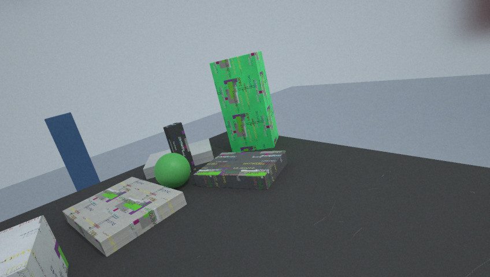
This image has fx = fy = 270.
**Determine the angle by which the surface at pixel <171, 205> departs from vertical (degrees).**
0

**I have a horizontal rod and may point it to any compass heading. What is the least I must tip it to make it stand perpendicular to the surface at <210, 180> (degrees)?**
0

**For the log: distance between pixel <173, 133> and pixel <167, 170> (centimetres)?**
9.2

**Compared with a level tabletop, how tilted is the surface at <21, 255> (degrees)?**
0

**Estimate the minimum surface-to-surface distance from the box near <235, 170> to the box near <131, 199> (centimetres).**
5.0

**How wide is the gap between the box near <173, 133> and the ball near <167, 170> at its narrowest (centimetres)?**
0.9

